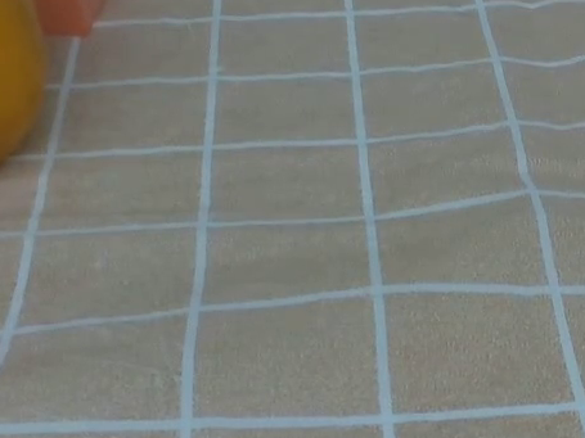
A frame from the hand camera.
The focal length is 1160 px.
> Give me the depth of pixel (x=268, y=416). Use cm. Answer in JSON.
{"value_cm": 28.5}
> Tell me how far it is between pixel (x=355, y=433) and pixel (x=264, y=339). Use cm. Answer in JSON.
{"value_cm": 4.0}
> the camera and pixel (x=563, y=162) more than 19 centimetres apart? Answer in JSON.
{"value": true}
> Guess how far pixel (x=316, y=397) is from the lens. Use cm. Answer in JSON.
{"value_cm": 28.8}
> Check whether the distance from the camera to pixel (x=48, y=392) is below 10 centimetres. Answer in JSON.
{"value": false}
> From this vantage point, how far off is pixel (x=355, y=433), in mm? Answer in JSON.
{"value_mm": 279}
